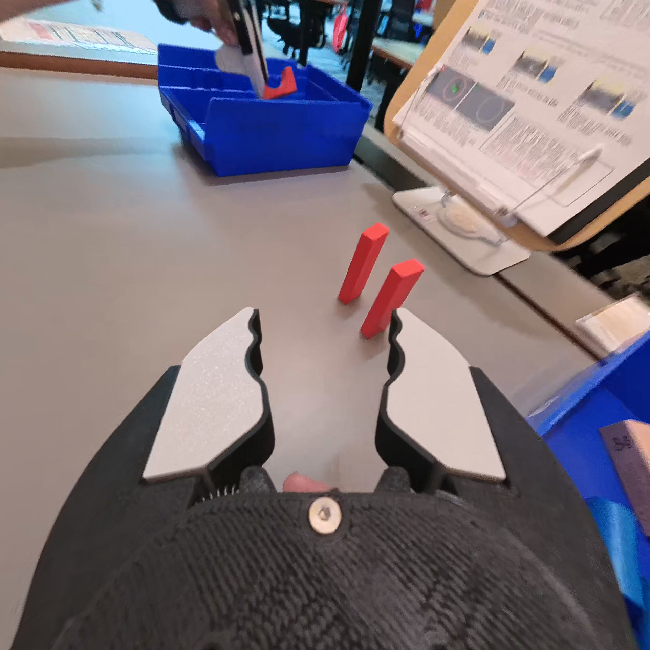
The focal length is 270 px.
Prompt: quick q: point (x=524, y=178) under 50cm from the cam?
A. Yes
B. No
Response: A

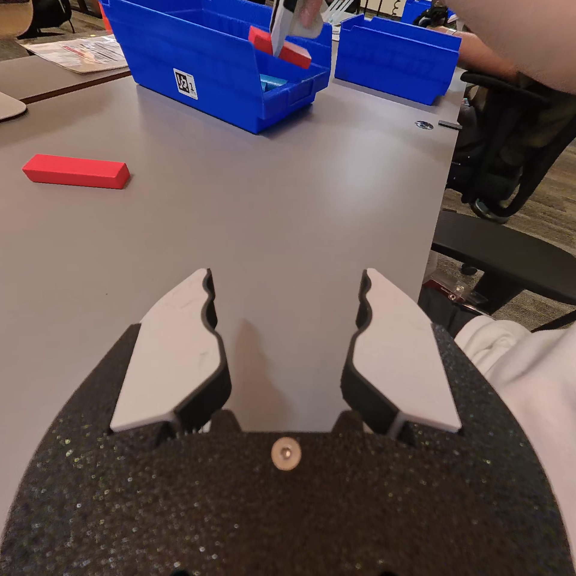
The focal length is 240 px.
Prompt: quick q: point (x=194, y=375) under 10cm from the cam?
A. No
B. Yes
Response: B

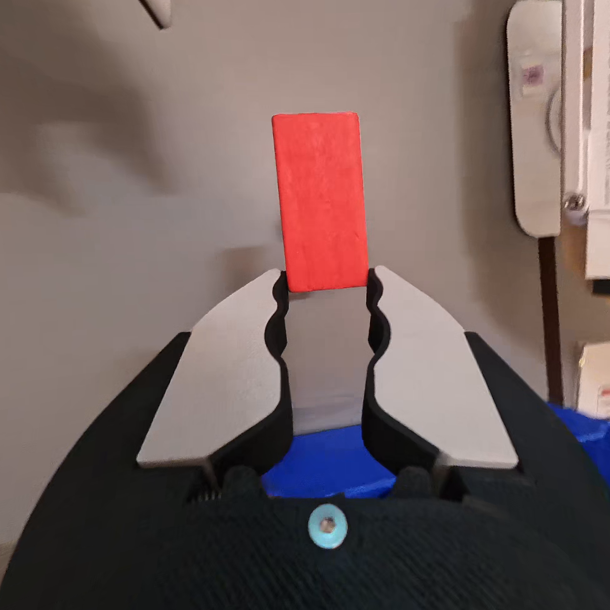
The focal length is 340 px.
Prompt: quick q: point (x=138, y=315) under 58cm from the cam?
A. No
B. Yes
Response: B

